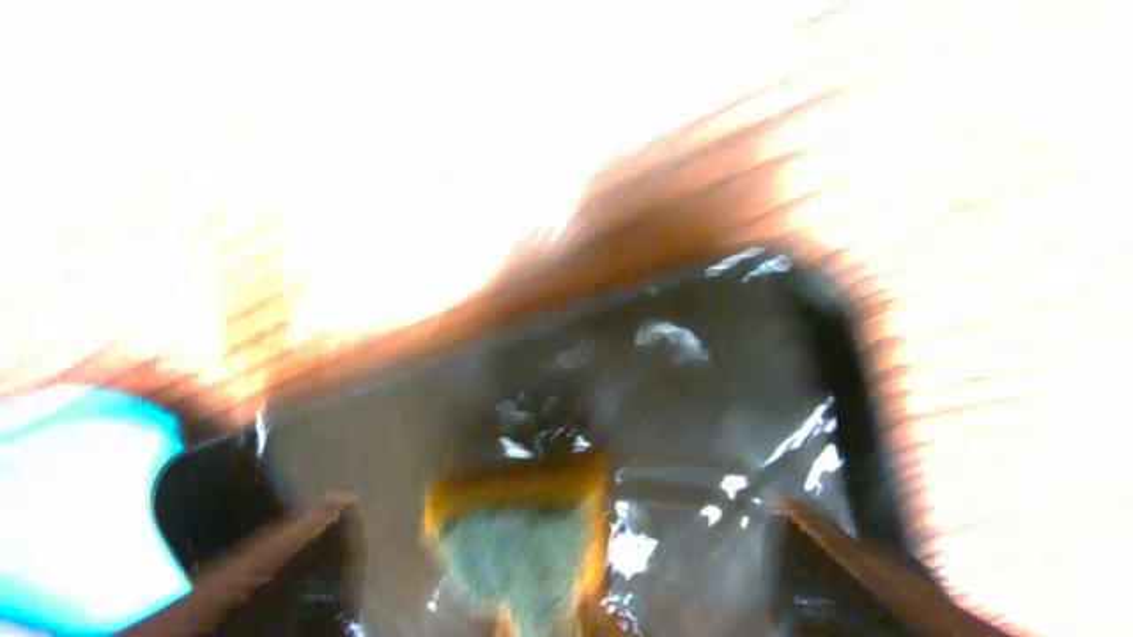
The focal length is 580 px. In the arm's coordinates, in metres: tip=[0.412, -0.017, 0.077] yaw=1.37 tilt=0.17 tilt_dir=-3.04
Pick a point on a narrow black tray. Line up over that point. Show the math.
Narrow black tray: at (710, 407)
Going straight down, the gripper lands at: (576, 361)
Error right in the image ≈ 0.040 m
Error up in the image ≈ -0.013 m
Image right, in the arm's axes = (cos(yaw), sin(yaw)) = (cos(1.37), sin(1.37)) = (0.199, 0.980)
Image up, in the arm's axes = (-sin(yaw), cos(yaw)) = (-0.980, 0.199)
Move = error right * image right + error up * image up = 0.040 * (0.199, 0.980) + (-0.013) * (-0.980, 0.199) = (0.021, 0.037) m
Target = tip + move = (0.412, -0.017) + (0.021, 0.037) = (0.433, 0.020) m
Length of the move = sqrt(0.021^2 + 0.037^2) = 0.043 m
Lined up already (within 0.02 m)? 0.043 >= 0.02, so no
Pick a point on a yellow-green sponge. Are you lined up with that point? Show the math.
Yellow-green sponge: at (514, 529)
Going straight down, the gripper lands at: (576, 361)
Error right in the image ≈ -0.016 m
Error up in the image ≈ -0.039 m
Image right, in the arm's axes = (cos(yaw), sin(yaw)) = (cos(1.37), sin(1.37)) = (0.199, 0.980)
Image up, in the arm's axes = (-sin(yaw), cos(yaw)) = (-0.980, 0.199)
Move = error right * image right + error up * image up = -0.016 * (0.199, 0.980) + (-0.039) * (-0.980, 0.199) = (0.035, -0.023) m
Target = tip + move = (0.412, -0.017) + (0.035, -0.023) = (0.447, -0.040) m
Length of the move = sqrt(0.035^2 + (-0.023)^2) = 0.042 m
Lined up (within 0.02 m)? 0.042 >= 0.02, so no
